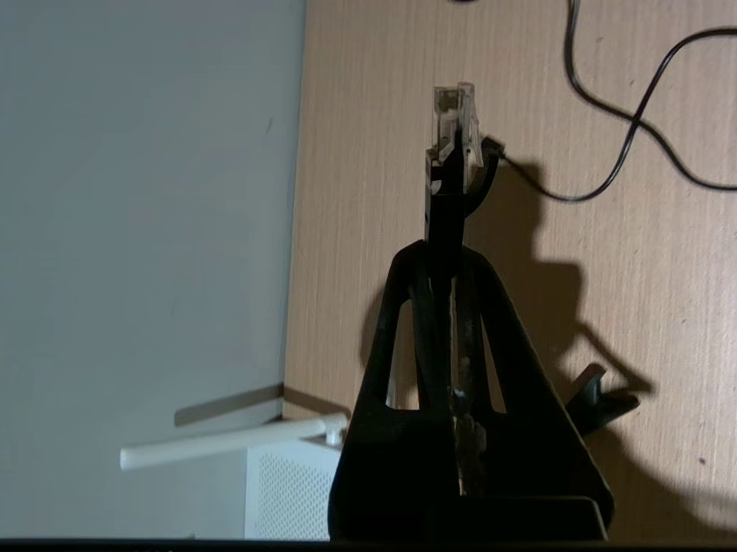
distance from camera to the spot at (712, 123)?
about 298mm
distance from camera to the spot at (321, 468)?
about 429mm
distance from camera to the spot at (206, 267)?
about 436mm
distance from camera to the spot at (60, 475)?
about 348mm
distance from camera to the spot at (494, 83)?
about 390mm
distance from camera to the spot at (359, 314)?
about 458mm
